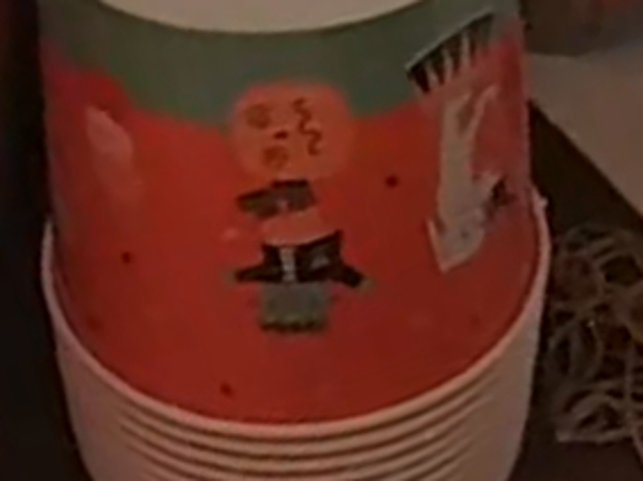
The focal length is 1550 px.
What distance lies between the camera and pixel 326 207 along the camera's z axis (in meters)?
0.41

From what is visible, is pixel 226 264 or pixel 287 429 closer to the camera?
pixel 226 264

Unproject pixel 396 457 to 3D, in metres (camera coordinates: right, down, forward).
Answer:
(0.023, 0.066, 0.474)

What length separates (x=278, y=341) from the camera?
43.7cm

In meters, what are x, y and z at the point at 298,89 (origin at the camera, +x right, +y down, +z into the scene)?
(-0.006, -0.038, 0.389)

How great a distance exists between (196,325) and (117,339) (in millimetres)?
33

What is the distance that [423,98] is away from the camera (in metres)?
0.40

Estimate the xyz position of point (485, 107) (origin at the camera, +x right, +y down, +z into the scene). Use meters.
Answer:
(0.045, -0.037, 0.426)

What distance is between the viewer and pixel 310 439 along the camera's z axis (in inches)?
18.29

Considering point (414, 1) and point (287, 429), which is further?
point (287, 429)

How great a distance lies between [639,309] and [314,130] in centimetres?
21.9

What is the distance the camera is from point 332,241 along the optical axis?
41.8 centimetres

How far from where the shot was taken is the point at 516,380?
21.04 inches

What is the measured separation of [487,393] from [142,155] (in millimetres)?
163

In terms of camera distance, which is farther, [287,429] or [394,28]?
[287,429]

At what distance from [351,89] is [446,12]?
0.03 m

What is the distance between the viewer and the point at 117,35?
0.39 meters

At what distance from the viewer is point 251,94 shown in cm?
38.8

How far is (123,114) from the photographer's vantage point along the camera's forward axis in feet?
1.33

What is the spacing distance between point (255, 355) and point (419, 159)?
76 mm

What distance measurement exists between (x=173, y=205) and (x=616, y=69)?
338 mm
